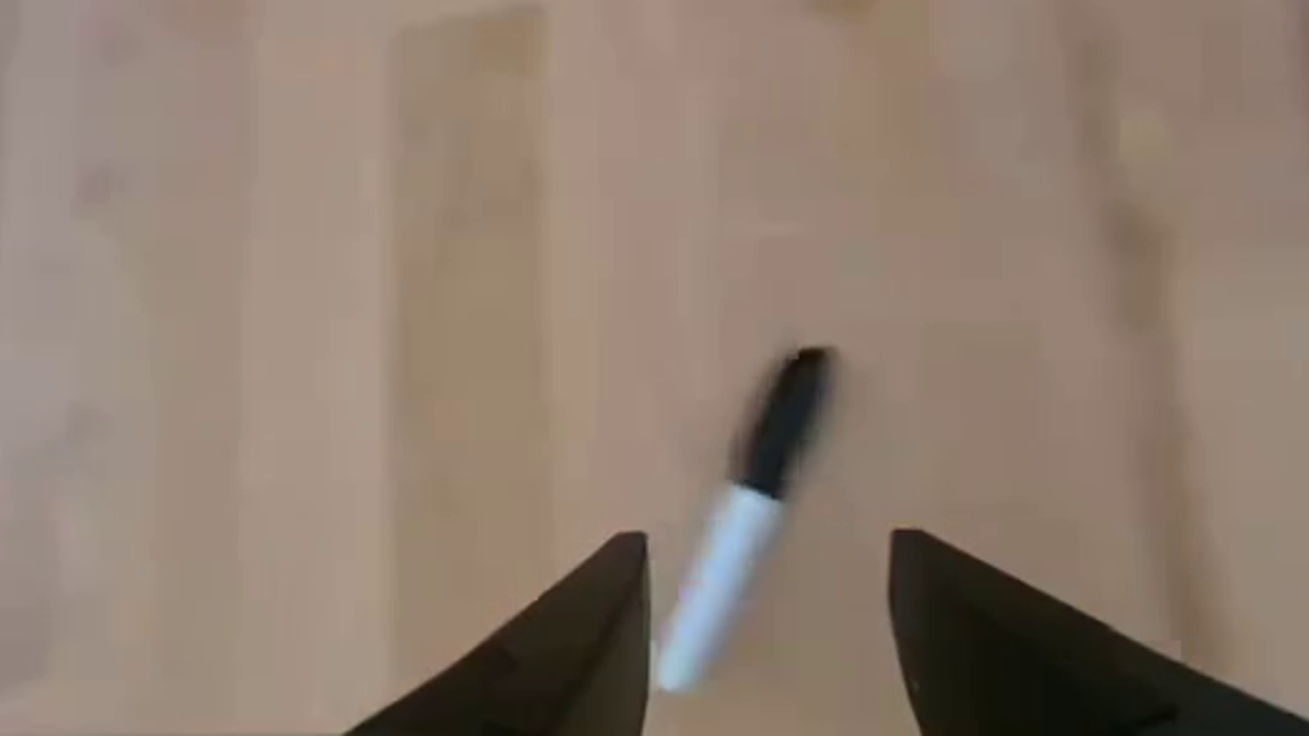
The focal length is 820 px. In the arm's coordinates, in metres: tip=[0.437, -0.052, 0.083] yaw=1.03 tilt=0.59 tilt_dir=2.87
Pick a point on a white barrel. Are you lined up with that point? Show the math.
White barrel: at (742, 526)
Where the gripper would land: (793, 575)
Gap right in the image: about -0.012 m
Gap up in the image: about 0.012 m
Image right, in the arm's axes = (cos(yaw), sin(yaw)) = (cos(1.03), sin(1.03)) = (0.515, 0.857)
Image up, in the arm's axes = (-sin(yaw), cos(yaw)) = (-0.857, 0.515)
Move = gap right * image right + gap up * image up = -0.012 * (0.515, 0.857) + 0.012 * (-0.857, 0.515) = (-0.016, -0.004) m
New position = tip + move = (0.437, -0.052) + (-0.016, -0.004) = (0.421, -0.056) m
Distance to move = sqrt((-0.016)^2 + (-0.004)^2) = 0.016 m
Lined up (within 0.02 m)? 0.016 < 0.02, so yes
